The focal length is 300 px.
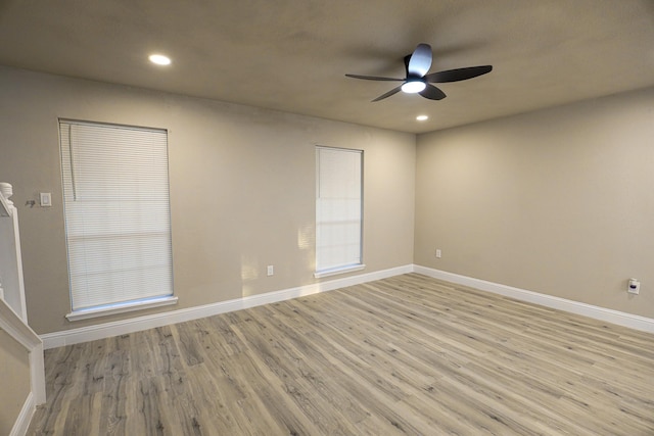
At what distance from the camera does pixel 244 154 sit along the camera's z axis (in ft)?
12.3

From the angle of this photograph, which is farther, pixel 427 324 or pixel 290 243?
pixel 290 243

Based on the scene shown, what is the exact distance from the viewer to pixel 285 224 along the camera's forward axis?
4.12 meters

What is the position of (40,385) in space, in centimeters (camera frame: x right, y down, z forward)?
(-195, 114, 204)

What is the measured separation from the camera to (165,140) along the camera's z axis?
330cm

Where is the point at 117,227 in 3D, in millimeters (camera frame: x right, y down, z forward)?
(-2182, 96, 3127)

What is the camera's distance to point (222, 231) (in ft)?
11.9

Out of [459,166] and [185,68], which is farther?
[459,166]

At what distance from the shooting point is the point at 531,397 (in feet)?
7.01

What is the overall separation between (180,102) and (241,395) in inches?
117

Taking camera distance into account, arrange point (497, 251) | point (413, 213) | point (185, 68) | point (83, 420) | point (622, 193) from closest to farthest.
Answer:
point (83, 420) < point (185, 68) < point (622, 193) < point (497, 251) < point (413, 213)

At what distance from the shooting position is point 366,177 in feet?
16.1

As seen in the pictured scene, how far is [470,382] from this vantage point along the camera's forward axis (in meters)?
2.32

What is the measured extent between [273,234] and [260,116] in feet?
5.00

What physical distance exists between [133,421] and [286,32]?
2746 mm

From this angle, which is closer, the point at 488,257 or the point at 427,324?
the point at 427,324

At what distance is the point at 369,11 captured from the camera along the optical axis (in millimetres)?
1822

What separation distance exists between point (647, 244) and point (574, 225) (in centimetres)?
63

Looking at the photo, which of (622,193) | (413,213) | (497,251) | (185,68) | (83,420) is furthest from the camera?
(413,213)

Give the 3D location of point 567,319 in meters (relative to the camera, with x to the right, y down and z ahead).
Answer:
(2.79, 1.17, 3.49)

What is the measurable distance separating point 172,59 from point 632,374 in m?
4.50

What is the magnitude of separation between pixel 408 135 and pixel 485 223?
79.1 inches

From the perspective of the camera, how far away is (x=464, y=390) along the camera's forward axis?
7.29 feet
